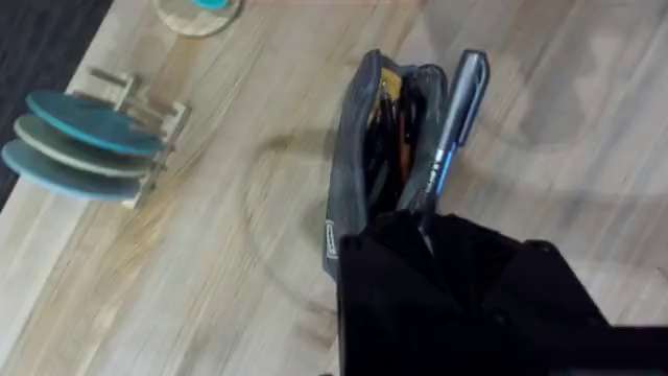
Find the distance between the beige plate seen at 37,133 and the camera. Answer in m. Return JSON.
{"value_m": 0.322}

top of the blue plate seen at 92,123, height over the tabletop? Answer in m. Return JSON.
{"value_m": 0.116}

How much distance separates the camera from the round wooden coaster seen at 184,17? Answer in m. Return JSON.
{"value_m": 0.421}

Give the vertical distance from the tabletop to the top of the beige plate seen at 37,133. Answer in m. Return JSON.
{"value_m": 0.119}

